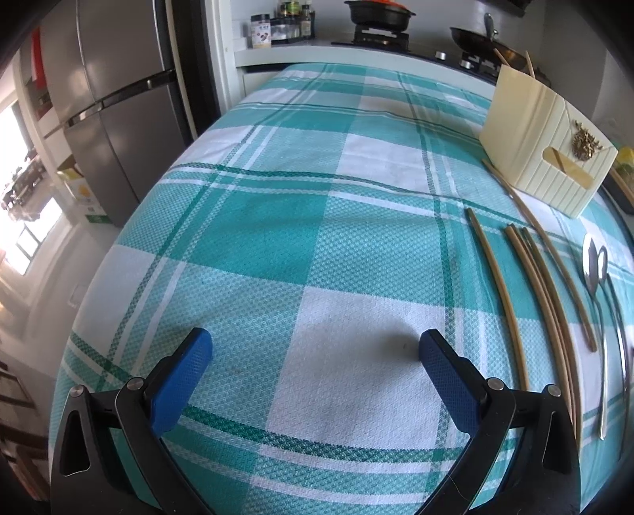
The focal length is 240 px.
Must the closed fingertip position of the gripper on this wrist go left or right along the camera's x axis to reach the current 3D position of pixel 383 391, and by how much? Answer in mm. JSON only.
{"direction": "right", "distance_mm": 31}

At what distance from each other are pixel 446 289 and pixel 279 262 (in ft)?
0.32

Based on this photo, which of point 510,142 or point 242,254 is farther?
point 510,142

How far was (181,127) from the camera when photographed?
600mm

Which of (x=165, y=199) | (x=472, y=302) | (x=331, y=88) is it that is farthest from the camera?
(x=331, y=88)

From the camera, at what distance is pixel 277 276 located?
0.13 metres

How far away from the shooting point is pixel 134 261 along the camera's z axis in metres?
0.13

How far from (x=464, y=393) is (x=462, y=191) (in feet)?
0.57

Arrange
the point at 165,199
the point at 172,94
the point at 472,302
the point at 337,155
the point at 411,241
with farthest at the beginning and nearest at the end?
the point at 172,94 > the point at 337,155 > the point at 165,199 > the point at 411,241 > the point at 472,302

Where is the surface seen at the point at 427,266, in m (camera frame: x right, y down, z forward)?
(0.067, 0.002, 0.135)

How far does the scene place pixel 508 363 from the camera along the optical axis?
97mm

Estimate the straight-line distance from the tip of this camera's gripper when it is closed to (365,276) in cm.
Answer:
3.9

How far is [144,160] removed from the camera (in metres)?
0.71

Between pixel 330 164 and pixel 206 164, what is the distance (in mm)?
113

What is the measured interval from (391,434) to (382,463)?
0.01 m

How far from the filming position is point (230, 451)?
0.258 feet

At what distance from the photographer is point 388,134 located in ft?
0.76

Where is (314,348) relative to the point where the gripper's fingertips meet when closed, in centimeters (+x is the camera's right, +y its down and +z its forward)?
(0.0, 0.5, -2.2)

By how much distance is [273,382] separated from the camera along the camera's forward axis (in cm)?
9.9

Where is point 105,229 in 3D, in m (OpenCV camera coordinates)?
(-1.413, -0.222, 1.189)

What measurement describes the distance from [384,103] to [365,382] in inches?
14.11

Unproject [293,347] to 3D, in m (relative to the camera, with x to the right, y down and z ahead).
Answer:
(-0.010, 0.039, 0.109)

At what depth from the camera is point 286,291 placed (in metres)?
0.13

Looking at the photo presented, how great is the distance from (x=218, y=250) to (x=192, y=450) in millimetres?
113

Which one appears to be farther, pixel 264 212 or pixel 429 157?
pixel 429 157

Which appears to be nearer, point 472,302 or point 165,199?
point 472,302

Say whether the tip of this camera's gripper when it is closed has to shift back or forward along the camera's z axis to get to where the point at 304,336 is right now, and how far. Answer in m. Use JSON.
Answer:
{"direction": "back", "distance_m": 0.019}
